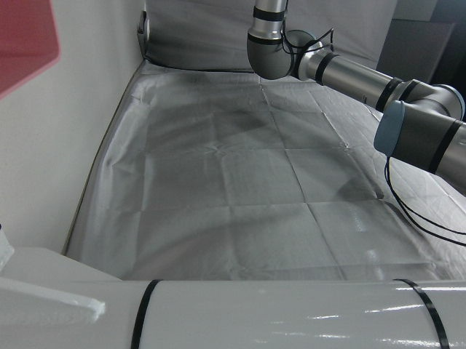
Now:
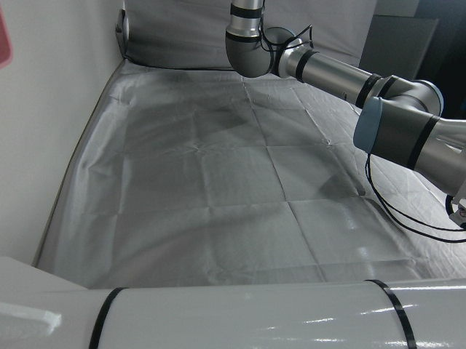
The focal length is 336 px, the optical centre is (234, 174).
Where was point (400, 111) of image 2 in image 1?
[422, 115]
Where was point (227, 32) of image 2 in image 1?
[249, 34]
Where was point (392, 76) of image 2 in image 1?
[413, 80]
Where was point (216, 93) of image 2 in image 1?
[234, 94]
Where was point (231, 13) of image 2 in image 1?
[254, 16]
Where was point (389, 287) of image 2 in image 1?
[419, 286]
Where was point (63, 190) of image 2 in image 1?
[89, 186]
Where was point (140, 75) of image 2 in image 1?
[160, 75]
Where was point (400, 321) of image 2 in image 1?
[432, 319]
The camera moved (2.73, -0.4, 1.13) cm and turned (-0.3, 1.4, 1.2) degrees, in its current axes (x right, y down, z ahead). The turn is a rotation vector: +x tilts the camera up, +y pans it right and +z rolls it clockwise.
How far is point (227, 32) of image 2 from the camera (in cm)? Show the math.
Match in image 1: (249, 34)
Lens distortion: small
Corrected for the turn = (249, 34) rotated by (0.3, -1.4, -1.2) degrees = (238, 32)
Shift in x = 238 − 227 = 11 px
Pixels from centre = 238 − 234 = 4 px
Depth = (focal length × move right − pixels from centre × move ahead) ÷ shift = (336 × 2.73 − 4 × 1.13) ÷ 11 = (917.28 − 4.52) ÷ 11 = 912.76 ÷ 11 = 83.0 cm
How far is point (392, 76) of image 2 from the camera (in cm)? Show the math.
Match in image 1: (413, 80)
Lens distortion: small
Corrected for the turn = (413, 80) rotated by (0.3, -1.4, -1.2) degrees = (401, 76)
Shift in x = 401 − 392 = 9 px, too small to triangulate
Depth by eye ≈ 78.4 cm
